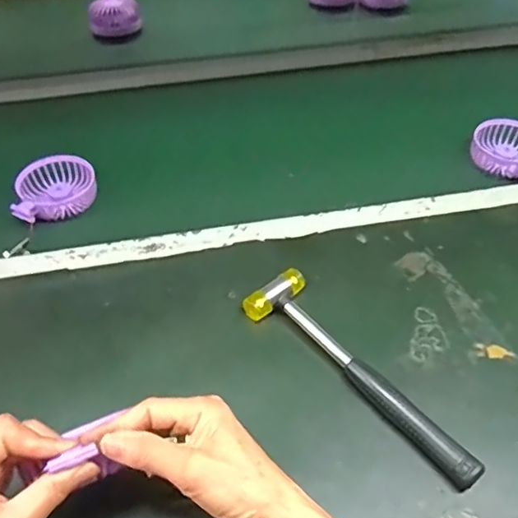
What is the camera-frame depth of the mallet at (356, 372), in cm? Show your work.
Edges: (264, 285), (469, 489)
True size across the line of sight ≈ 25.0 cm
Size in pixels = √((469 - 264)² + (489 - 285)²) = 289 px
Focal length ≈ 540 px
Distance = focal length × true size / size in pixels = 540 × 25.0 / 289 = 46.7 cm
